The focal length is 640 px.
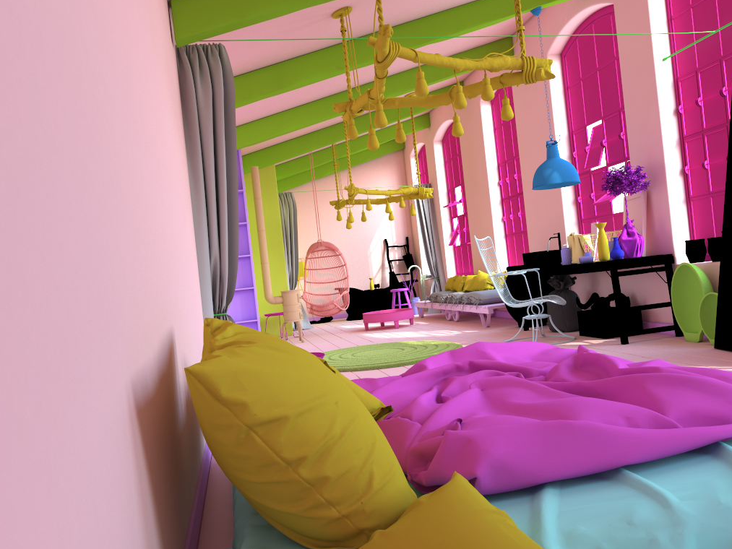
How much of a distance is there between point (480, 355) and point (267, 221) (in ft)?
28.1

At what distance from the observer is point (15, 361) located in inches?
28.6

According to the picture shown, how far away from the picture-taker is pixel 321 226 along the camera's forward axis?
14931 millimetres

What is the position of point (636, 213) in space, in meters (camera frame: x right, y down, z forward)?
(2.83, -0.64, 6.71)

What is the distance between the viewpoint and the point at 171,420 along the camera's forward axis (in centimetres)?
209

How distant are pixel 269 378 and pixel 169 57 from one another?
3.03 metres

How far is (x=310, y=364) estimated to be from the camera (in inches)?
71.8

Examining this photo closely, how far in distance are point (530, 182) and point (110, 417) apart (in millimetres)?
8578

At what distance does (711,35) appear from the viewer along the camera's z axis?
5.72m

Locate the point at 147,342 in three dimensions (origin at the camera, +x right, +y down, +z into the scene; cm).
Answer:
(-60, 19, 174)

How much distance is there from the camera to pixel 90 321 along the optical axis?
43.8 inches

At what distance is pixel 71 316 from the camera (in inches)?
39.0

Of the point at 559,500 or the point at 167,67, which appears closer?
the point at 559,500

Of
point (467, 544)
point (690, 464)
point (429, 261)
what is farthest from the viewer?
point (429, 261)

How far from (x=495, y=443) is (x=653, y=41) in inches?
229

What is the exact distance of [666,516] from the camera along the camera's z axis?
1.69 meters

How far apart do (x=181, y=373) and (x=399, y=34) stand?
207 inches

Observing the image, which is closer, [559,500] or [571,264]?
[559,500]

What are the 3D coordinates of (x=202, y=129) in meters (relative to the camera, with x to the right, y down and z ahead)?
(-1.19, -1.05, 4.68)

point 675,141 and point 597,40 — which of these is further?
point 597,40

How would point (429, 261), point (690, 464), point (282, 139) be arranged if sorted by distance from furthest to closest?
point (429, 261), point (282, 139), point (690, 464)

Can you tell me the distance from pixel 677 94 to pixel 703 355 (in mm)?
2753

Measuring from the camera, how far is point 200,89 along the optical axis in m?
4.70
